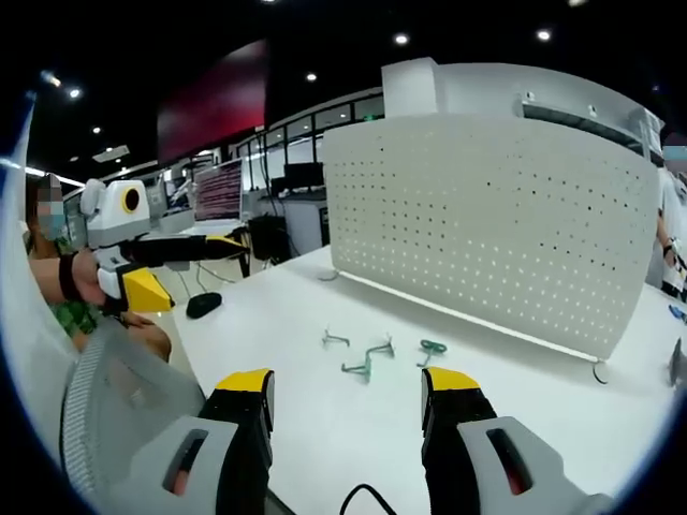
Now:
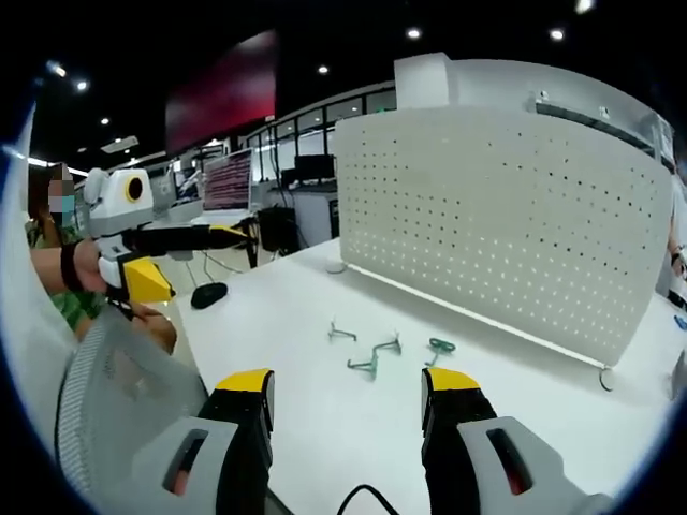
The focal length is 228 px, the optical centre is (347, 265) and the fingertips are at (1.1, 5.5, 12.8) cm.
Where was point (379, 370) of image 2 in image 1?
[373, 373]
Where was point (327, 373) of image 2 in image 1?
[323, 377]
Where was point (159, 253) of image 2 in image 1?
[157, 264]
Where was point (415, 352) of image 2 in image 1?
[408, 354]
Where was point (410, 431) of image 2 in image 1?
[407, 432]
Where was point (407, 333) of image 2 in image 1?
[399, 336]
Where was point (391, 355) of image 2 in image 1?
[384, 358]
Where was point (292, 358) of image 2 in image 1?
[289, 363]
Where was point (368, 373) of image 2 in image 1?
[362, 376]
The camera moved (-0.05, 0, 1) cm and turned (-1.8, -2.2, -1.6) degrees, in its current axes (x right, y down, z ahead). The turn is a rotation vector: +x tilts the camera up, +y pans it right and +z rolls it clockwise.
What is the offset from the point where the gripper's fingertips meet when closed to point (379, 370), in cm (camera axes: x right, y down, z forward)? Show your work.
In image 1: (373, 373)
Lens distortion: small
Corrected for the turn = (373, 373) rotated by (1.8, 2.2, 1.6) degrees = (379, 366)
Disparity in y = 366 - 370 = -4 px, too small to triangulate
Estimated depth ~ 29.3 cm
Right of the camera ~ 4.6 cm
Down from the camera ~ 14.7 cm
From the fingertips = (right, down, depth) - fingertips = (4.6, 14.7, 29.3) - (1.1, 5.5, 12.8) = (3.5, 9.2, 16.5) cm
Between the fingers? no
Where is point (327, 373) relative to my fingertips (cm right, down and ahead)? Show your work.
In image 1: (323, 377)
Lens distortion: small
Corrected for the turn = (323, 377) rotated by (1.8, 2.2, 1.6) degrees = (329, 367)
Disparity in y = 367 - 373 = -6 px, too small to triangulate
Estimated depth ~ 29.2 cm
Right of the camera ~ -2.7 cm
Down from the camera ~ 15.2 cm
From the fingertips = (right, down, depth) - fingertips = (-2.7, 15.2, 29.2) - (1.1, 5.5, 12.8) = (-3.8, 9.7, 16.4) cm
Between the fingers? no
